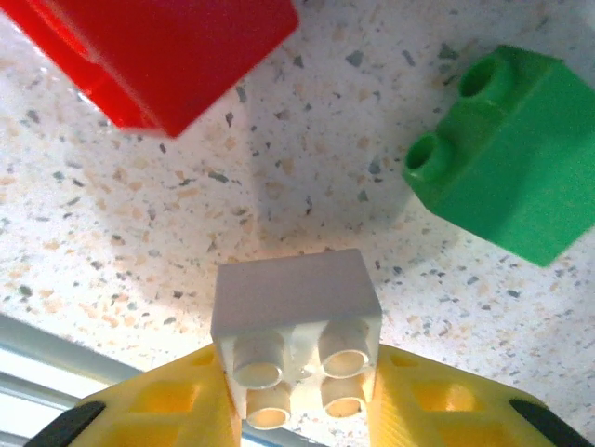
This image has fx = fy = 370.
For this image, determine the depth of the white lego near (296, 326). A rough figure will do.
3 inches
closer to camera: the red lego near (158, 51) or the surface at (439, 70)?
the red lego near (158, 51)
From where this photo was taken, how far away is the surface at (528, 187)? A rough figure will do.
3 inches
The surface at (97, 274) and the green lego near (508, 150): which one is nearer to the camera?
the green lego near (508, 150)
